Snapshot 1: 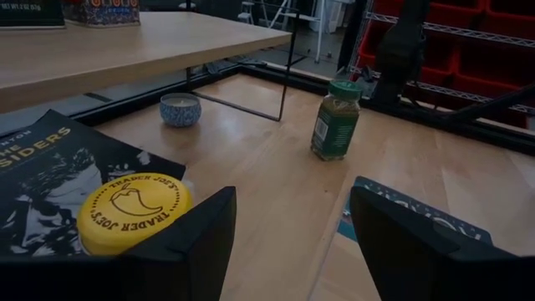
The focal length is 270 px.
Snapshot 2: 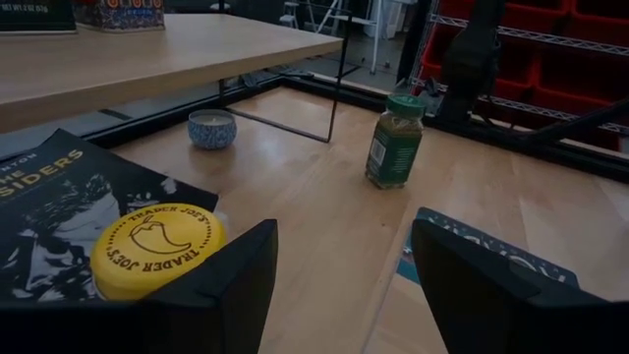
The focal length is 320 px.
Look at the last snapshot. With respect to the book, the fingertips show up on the right side of the frame.
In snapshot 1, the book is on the left.
